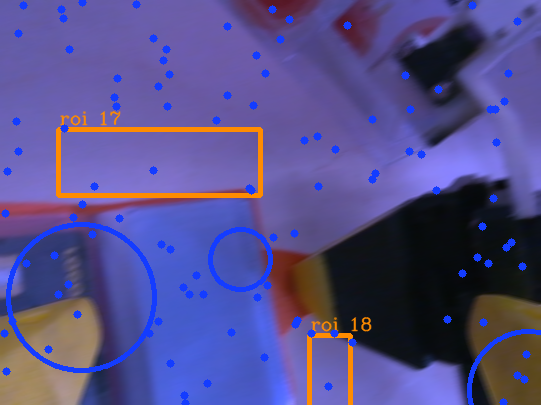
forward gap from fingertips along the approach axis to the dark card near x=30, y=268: 1.2 inches.
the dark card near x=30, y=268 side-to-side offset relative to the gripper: 3.4 inches left.
